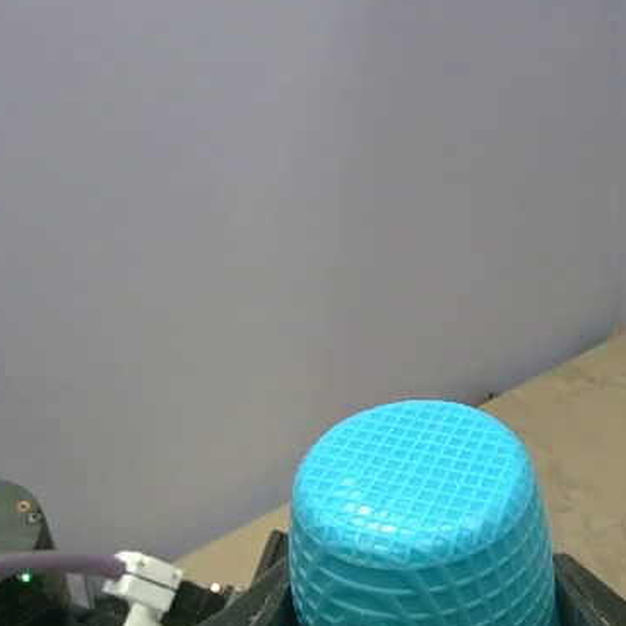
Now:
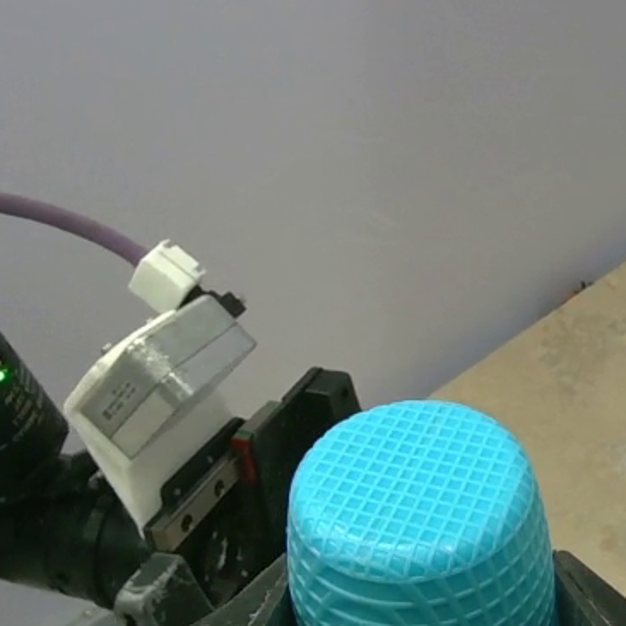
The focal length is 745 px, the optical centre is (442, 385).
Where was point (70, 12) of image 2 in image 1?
[86, 86]
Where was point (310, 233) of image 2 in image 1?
[257, 311]
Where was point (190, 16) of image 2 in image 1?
[190, 108]
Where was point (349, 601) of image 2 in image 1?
moved
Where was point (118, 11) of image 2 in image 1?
[129, 93]
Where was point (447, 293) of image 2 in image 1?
[370, 384]
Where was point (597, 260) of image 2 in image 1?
[506, 376]
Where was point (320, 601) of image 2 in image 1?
moved
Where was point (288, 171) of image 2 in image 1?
[248, 253]
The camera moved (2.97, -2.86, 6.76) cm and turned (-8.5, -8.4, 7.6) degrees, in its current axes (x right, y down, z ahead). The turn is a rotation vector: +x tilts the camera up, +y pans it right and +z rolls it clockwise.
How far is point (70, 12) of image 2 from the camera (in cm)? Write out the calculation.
Same point in image 1: (86, 86)
Lens distortion: small
With the camera's turn undone = (86, 86) rotated by (8.5, 8.4, -7.6) degrees = (150, 17)
Disparity in x = 150 - 70 = 80 px
Pixels from centre = 150 - 442 = -292 px
Depth = (focal length * move right - pixels from centre * move ahead) / disparity = (745 * 2.97 - (-292) * 6.76) / 80 = (2212.65 - (-1973.92)) / 80 = 4186.57 / 80 = 52.3 cm
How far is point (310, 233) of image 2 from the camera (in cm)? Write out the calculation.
Same point in image 1: (257, 311)
Lens distortion: small
With the camera's turn undone = (257, 311) rotated by (8.5, 8.4, -7.6) degrees = (351, 219)
Disparity in x = 351 - 310 = 41 px
Pixels from centre = 351 - 442 = -91 px
Depth = (focal length * move right - pixels from centre * move ahead) / disparity = (745 * 2.97 - (-91) * 6.76) / 41 = (2212.65 - (-615.16)) / 41 = 2827.81 / 41 = 69.0 cm
